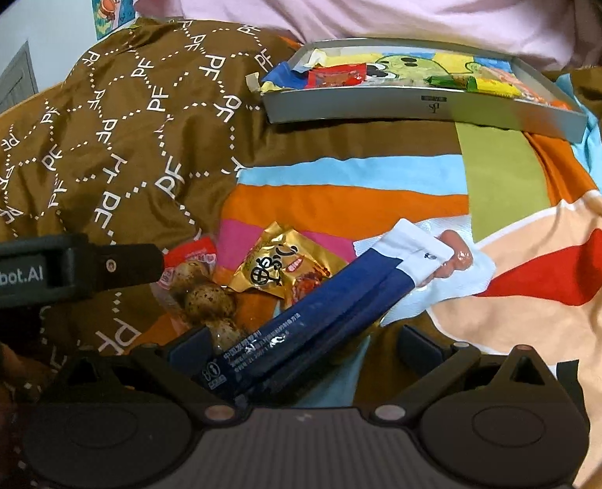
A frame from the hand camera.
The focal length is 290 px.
Looking from the camera, how much further away is pixel x=339, y=116 than pixel x=220, y=241? (in cm) Leave out the unit.
=> 4.8
What's the straight distance from pixel x=339, y=116 over to pixel x=352, y=356? (in cm) Leave out the unit.
=> 22.4
What depth would a depth sensor at the camera report for pixel x=410, y=346? (in cm) Leave out the unit.
=> 11.2
what depth is pixel x=356, y=251 at
(in cm) Leave out the unit.
=> 19.8
How far do you reckon pixel x=356, y=251 is from pixel x=345, y=71? (in cm) Leave out the unit.
=> 28.4
Checking: how far is pixel x=345, y=71 from my camera right now? (in cm) Leave out the unit.
=> 34.3
What is the distance between the camera and pixel x=78, y=252? (in cm) Leave out the unit.
=> 6.3
Find the distance between pixel x=352, y=356 and the camera. (in cm) Leave out the unit.
=> 13.9
